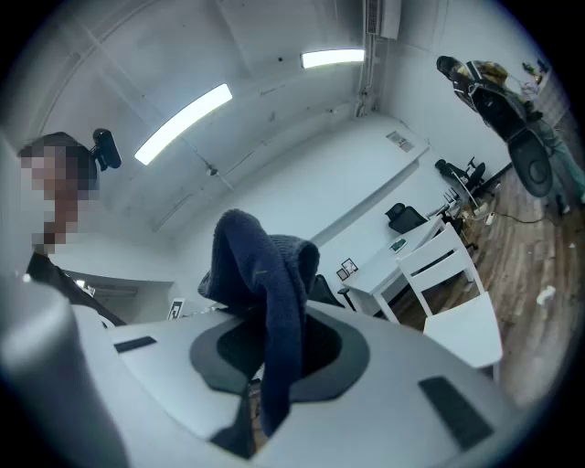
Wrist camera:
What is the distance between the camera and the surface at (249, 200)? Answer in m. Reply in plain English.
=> In this image, the depth of the surface at (249, 200) is roughly 2.17 meters.
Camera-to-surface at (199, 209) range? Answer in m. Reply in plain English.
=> Judging by eye, the surface at (199, 209) is 2.26 meters from the camera.
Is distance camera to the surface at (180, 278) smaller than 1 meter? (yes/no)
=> No.
